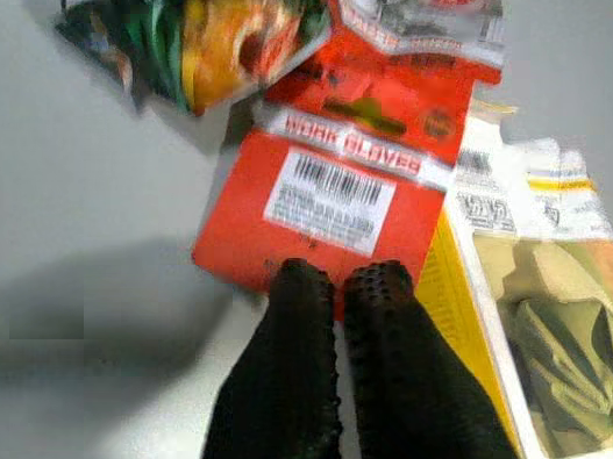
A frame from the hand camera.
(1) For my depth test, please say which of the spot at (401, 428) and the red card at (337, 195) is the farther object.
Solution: The red card at (337, 195).
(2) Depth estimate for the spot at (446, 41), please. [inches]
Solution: 6.1 in.
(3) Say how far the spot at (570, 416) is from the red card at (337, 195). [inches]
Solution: 2.9 in.
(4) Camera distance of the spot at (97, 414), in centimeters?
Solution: 9.4 cm.
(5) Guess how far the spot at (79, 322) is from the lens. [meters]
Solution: 0.096 m.
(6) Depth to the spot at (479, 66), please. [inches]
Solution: 5.7 in.
